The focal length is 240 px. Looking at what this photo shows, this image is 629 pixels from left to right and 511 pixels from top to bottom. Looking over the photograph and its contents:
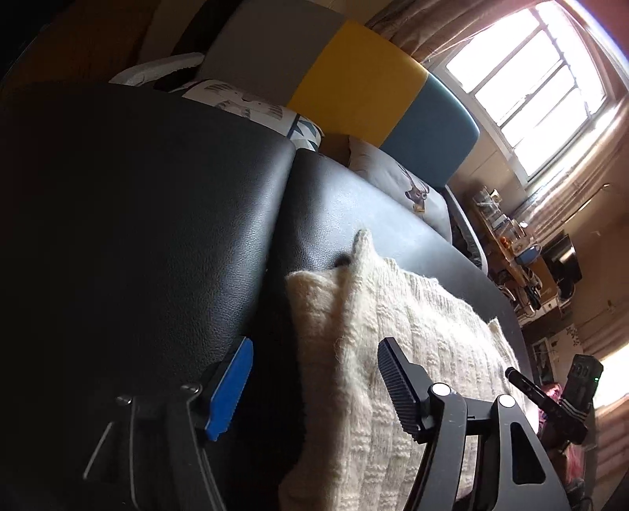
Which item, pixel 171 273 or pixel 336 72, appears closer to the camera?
pixel 171 273

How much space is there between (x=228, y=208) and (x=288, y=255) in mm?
71

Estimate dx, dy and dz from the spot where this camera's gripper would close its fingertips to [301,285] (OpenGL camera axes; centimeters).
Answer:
(-0.8, 2.8, -3.2)

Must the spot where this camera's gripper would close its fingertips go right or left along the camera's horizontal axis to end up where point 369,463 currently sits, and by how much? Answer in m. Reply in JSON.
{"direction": "right", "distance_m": 0.032}

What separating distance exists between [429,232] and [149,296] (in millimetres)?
463

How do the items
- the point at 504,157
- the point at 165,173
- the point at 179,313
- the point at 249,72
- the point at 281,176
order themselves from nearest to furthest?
1. the point at 179,313
2. the point at 165,173
3. the point at 281,176
4. the point at 249,72
5. the point at 504,157

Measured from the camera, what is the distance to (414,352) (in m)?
0.170

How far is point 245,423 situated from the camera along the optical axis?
0.125m

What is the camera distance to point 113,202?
0.468 ft

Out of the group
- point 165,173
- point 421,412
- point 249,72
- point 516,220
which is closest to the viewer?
point 421,412

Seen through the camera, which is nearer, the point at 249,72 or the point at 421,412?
the point at 421,412

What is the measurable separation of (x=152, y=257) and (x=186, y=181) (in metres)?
0.091

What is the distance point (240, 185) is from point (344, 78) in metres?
0.718

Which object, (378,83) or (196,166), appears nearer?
(196,166)

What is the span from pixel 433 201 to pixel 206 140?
2.639ft

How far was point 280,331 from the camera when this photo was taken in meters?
0.173

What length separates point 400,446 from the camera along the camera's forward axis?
0.116 m

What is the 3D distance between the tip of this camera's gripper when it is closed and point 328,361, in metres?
0.017

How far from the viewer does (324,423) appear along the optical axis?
0.366ft

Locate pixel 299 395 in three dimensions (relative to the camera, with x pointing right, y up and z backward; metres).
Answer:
(-0.010, -0.083, -0.153)

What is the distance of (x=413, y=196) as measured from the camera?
0.735 metres

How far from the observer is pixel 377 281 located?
0.194 m

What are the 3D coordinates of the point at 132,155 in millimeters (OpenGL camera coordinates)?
(-186, 124, -173)

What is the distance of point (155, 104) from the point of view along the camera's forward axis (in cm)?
23.0

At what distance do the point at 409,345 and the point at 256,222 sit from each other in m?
0.169

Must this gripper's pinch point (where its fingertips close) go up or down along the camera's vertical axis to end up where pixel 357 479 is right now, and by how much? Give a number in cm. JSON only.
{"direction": "down", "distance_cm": 7.4}

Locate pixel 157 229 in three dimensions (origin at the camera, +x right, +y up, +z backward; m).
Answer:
(-0.121, 0.036, -0.156)
